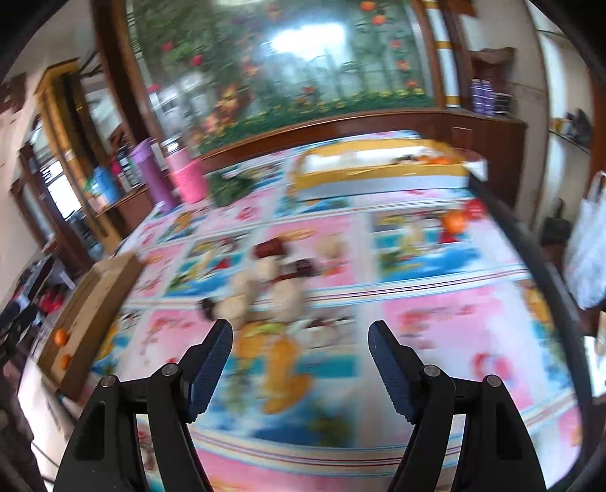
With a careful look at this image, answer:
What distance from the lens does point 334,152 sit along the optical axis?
1.562ft

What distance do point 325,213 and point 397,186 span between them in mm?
124

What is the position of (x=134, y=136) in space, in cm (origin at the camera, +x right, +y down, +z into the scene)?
(-122.7, -93.2, 121.8)

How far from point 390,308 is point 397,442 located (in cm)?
11.7

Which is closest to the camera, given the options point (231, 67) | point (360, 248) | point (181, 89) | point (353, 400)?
point (353, 400)

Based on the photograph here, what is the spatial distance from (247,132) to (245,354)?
55.84 inches

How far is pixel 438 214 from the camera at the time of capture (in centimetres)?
26.8

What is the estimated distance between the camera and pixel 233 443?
0.437ft

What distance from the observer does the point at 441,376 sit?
0.06 meters

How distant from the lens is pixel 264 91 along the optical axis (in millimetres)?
1101

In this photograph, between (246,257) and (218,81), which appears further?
(218,81)

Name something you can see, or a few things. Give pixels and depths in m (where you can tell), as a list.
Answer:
- tray (87, 303)
- white bag (587, 242)
- orange fruit (455, 221): 0.222 m

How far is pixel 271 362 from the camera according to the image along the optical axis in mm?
185

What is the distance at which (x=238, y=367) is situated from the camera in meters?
0.19

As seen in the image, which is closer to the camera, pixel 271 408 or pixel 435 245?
pixel 271 408

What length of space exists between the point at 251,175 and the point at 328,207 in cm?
30.3

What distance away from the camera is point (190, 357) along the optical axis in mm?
77

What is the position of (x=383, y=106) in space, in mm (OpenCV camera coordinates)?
(485, -899, 1067)
